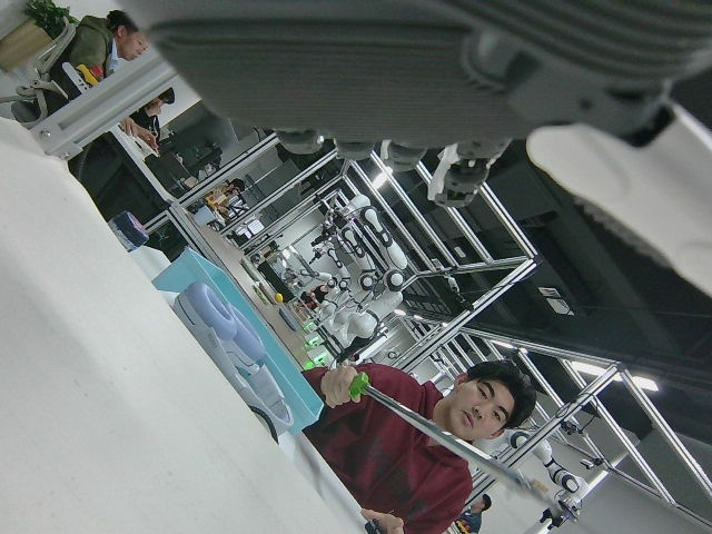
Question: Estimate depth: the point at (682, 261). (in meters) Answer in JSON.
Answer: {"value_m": 0.09}

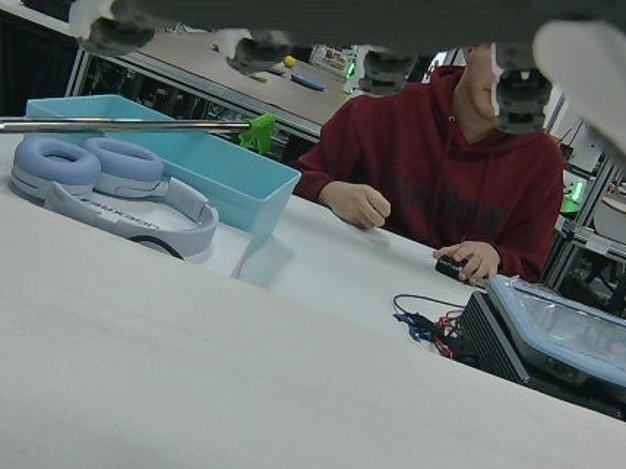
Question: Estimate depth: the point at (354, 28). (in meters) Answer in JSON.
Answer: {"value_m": 0.10}

